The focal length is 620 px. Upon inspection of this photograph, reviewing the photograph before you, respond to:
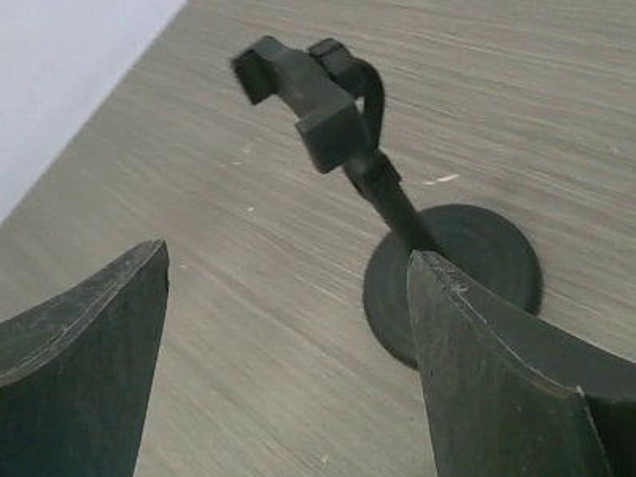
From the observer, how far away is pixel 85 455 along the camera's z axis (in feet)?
0.318

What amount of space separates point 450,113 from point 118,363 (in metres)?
0.396

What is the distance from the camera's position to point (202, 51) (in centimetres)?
64.6

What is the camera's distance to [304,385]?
41.6cm

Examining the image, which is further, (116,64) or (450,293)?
(116,64)

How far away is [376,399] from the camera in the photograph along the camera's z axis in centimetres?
39.1

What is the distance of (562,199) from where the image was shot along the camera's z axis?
1.304ft

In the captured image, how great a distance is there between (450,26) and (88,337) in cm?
47.7

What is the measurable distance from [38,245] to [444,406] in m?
0.581

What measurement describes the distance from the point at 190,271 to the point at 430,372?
398 mm

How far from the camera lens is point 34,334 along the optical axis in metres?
0.090

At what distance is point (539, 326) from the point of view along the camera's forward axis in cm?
9.8

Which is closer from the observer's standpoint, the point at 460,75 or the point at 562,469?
the point at 562,469

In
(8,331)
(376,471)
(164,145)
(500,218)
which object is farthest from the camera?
(164,145)

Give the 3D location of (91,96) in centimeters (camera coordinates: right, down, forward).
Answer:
(-27.9, -17.5, 74.4)

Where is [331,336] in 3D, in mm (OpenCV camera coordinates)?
(9, 65, 425)

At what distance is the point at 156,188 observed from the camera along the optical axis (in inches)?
22.62

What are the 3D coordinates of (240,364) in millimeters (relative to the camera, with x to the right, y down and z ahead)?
(-55, 88, 445)

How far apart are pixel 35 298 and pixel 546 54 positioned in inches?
19.24

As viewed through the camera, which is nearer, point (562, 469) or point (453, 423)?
point (562, 469)

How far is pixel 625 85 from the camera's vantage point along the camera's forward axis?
41.4 cm

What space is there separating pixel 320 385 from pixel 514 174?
0.190 m

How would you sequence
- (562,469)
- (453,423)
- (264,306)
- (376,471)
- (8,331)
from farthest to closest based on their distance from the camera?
(264,306) > (376,471) > (453,423) > (8,331) > (562,469)
